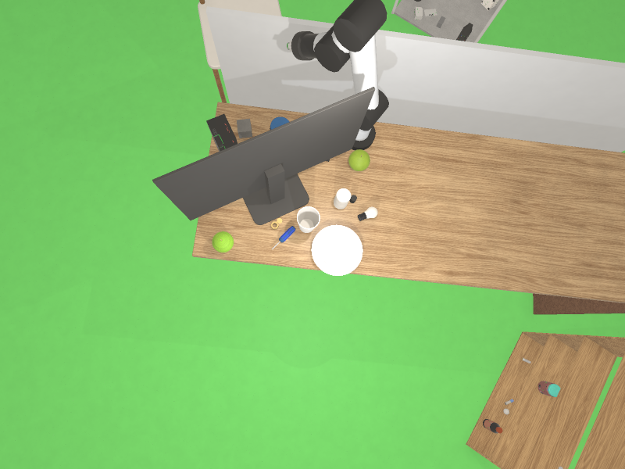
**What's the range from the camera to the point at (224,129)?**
1.31 m.

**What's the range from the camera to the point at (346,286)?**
2.33 m.

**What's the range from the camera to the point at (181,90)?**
2.52 m.

